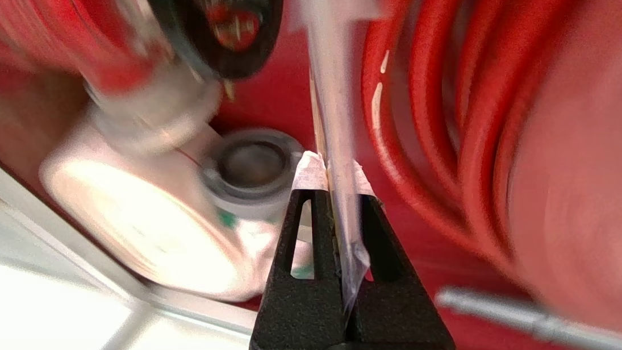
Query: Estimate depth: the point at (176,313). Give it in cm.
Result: 50.9 cm.
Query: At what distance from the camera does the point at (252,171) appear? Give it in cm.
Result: 36.8 cm.
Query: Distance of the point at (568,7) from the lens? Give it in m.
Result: 0.151 m.
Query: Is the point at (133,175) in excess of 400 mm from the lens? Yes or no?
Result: No.
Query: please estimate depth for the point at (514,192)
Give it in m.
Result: 0.206 m.
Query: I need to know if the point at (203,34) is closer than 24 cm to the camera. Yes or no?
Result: Yes.
